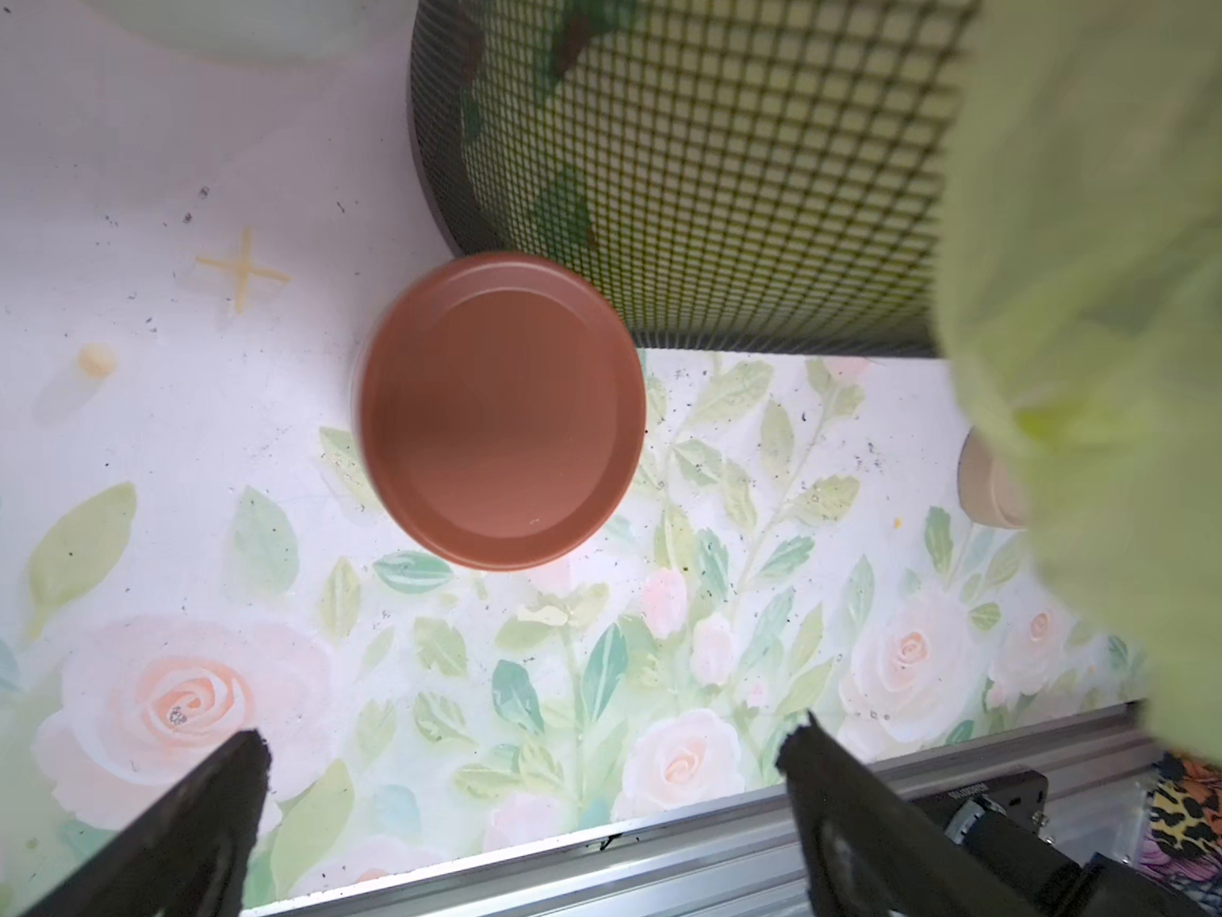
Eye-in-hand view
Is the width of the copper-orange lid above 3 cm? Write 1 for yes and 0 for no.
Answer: 1
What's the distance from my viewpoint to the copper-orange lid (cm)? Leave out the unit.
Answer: 14.2
